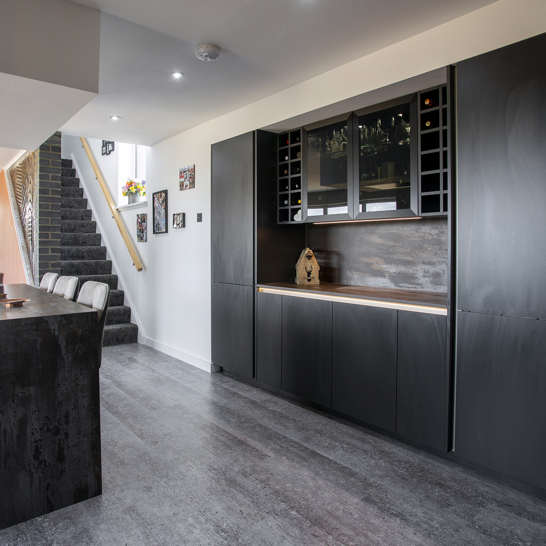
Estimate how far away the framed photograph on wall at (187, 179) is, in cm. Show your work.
Edge pixels: (186, 166), (186, 189)
Real span ≈ 24.8 cm
Apparent span = 189 - 166 = 23 px
Focal length ≈ 420 px
Distance from the camera = focal length · real span / apparent span = 420 · 24.8 / 23 = 452.9 cm
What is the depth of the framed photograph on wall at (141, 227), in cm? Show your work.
Edge pixels: (142, 213), (141, 242)
Real span ≈ 37.3 cm
Apparent span = √((142 - 141)² + (242 - 213)²) = 29 px
Distance from the camera = focal length · real span / apparent span = 420 · 37.3 / 29 = 540.2 cm
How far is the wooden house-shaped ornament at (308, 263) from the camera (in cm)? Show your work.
Edge pixels: (307, 247), (307, 284)
Real span ≈ 31.7 cm
Apparent span = 284 - 247 = 37 px
Distance from the camera = focal length · real span / apparent span = 420 · 31.7 / 37 = 359.8 cm
